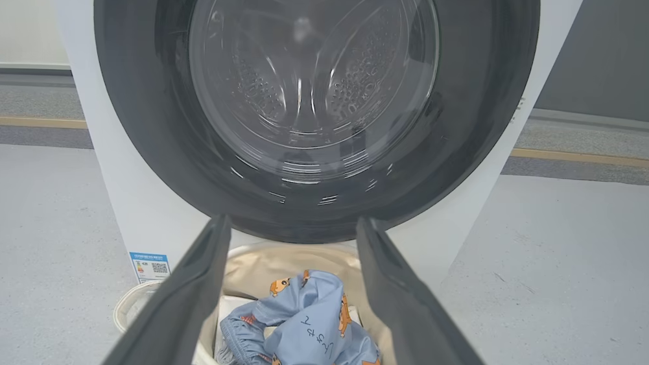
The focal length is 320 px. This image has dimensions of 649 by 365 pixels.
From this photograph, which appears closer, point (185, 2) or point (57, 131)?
point (185, 2)

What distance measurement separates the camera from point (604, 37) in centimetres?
131.0

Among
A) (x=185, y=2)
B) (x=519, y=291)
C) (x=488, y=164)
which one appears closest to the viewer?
(x=185, y=2)

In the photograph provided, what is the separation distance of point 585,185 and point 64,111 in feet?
6.430

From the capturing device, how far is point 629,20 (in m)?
1.271

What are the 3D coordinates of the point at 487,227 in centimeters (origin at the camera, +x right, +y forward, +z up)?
(49.2, 98.0, -13.8)

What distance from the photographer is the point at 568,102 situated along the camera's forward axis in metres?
1.489

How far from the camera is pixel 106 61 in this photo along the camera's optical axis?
347 millimetres

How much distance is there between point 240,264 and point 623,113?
6.343ft

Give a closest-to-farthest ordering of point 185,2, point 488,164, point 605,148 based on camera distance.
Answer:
point 185,2 → point 488,164 → point 605,148

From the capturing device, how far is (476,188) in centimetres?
50.8

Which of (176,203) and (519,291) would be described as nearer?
(176,203)

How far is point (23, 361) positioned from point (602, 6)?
203.7 cm

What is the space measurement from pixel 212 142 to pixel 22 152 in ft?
3.506

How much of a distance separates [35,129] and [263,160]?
42.30 inches

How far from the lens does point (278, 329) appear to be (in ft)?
1.274

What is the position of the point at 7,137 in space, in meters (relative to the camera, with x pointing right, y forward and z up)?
(-1.114, 1.012, 0.161)

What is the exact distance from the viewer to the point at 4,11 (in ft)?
3.164

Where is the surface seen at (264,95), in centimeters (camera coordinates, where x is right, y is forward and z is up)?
(-8.1, 43.1, 11.7)

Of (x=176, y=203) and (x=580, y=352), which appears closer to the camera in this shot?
(x=176, y=203)

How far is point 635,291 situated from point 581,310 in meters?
0.215

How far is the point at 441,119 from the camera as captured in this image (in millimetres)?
414

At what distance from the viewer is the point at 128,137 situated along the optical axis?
15.52 inches
